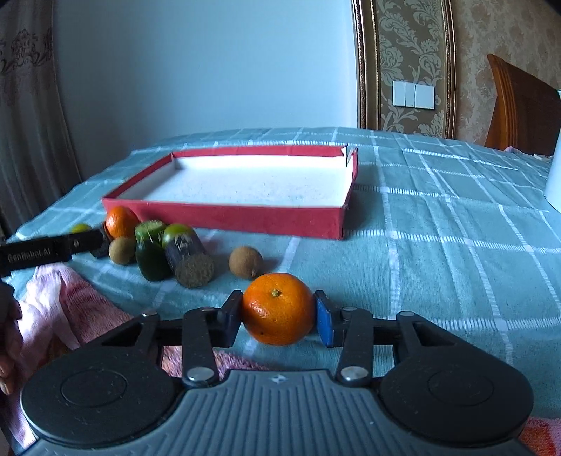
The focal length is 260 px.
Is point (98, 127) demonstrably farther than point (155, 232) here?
Yes

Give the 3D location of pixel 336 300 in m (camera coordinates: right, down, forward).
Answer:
(0.042, 0.047, 0.182)

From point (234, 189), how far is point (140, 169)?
0.997 feet

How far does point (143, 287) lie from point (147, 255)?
30mm

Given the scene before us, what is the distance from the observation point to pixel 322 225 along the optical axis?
0.772 feet

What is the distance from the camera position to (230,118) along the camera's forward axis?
2.912ft

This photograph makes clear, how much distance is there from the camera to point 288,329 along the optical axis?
0.117 m

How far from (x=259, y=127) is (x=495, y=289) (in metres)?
0.901

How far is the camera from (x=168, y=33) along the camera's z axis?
27.45 inches

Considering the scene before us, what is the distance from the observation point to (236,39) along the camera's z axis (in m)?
0.725

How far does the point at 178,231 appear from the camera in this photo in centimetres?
22.3

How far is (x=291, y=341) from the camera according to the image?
0.397 ft

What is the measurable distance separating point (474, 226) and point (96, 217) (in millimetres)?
517

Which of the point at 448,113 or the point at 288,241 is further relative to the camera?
the point at 448,113

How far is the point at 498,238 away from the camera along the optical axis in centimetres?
21.7

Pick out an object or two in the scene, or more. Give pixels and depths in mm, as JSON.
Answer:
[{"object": "mandarin", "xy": [278, 309], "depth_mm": 118}, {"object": "empty red tray", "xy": [224, 212], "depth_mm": 251}]

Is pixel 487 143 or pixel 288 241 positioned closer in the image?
pixel 288 241

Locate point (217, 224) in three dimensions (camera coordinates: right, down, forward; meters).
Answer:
(-0.062, -0.010, 0.264)
